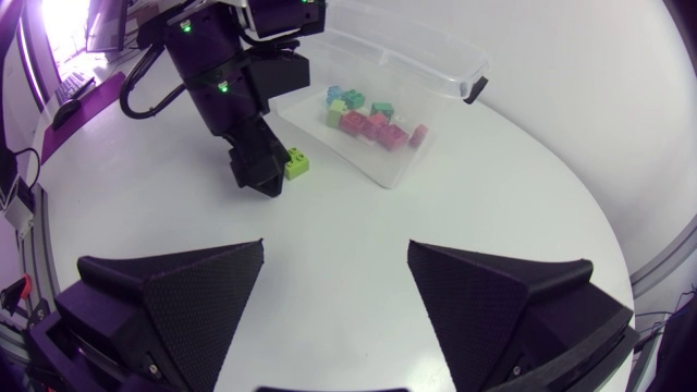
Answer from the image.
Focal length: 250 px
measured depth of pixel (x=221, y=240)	24.8 centimeters
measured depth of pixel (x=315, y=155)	34.4 centimeters
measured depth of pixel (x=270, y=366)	17.4 centimeters
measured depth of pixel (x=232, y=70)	16.2 centimeters
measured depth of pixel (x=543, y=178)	38.5 centimeters
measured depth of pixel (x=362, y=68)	21.7 centimeters
